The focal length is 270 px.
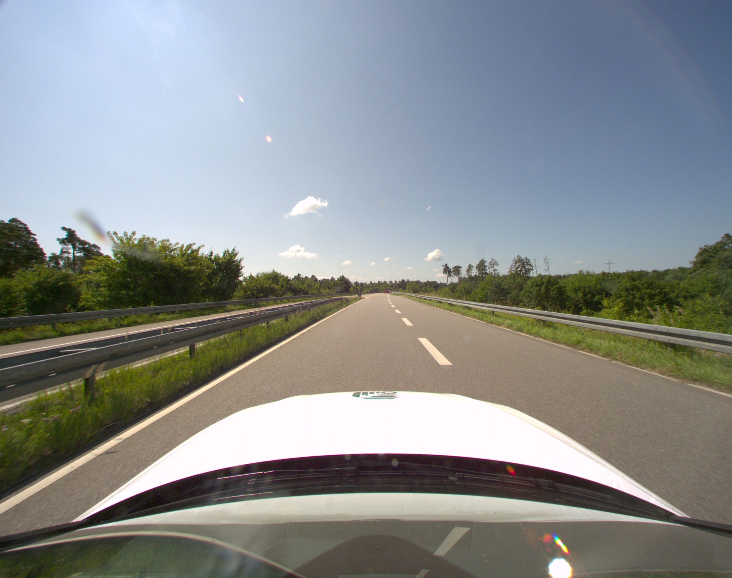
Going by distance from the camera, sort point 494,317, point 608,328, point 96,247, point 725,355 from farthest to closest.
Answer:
point 96,247, point 494,317, point 608,328, point 725,355

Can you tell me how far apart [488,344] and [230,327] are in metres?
6.61

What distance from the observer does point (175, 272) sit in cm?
1838

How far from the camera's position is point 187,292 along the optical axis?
1927 cm

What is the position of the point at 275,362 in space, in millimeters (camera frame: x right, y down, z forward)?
(-2026, 1566, 5815)

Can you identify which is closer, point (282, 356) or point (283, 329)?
point (282, 356)

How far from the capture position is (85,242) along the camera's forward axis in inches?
2533

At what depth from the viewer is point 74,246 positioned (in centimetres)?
6295

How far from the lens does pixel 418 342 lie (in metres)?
7.77

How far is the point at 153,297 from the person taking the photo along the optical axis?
16605mm

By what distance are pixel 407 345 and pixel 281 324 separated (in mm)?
5169

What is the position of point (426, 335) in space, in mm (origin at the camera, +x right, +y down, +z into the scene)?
(1813, 1560, 8931)

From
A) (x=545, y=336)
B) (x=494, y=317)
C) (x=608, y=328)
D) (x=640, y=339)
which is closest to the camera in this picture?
(x=640, y=339)

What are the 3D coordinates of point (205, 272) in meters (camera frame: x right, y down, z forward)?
(-12.20, -1.08, 20.16)

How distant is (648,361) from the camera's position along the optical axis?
525 centimetres

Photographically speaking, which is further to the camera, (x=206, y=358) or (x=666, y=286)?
(x=666, y=286)

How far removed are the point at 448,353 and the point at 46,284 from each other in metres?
46.1

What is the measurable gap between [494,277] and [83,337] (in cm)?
7317

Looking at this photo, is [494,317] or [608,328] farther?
[494,317]

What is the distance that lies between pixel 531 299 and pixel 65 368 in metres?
46.4

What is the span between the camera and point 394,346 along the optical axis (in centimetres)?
724

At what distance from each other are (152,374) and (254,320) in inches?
134

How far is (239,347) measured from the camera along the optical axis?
631 cm
